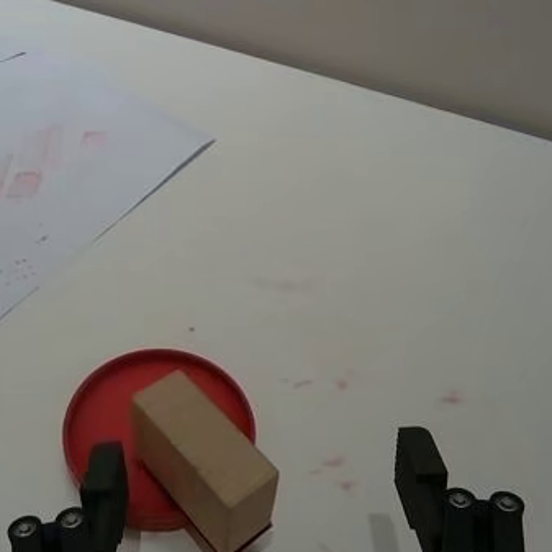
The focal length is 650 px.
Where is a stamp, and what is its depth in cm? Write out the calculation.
Position in the image: (200, 466)
Edges: (138, 392), (264, 530)
Size in the image = sqrt((264 - 138)^2 + (530 - 392)^2) = 187 px
Real size ≈ 5.7 cm
Distance from the camera = focal length * real size / size in the image = 650 * 5.7 / 187 = 19.8 cm
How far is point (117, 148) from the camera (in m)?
0.334
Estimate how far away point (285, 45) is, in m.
0.415
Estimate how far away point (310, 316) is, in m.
0.278
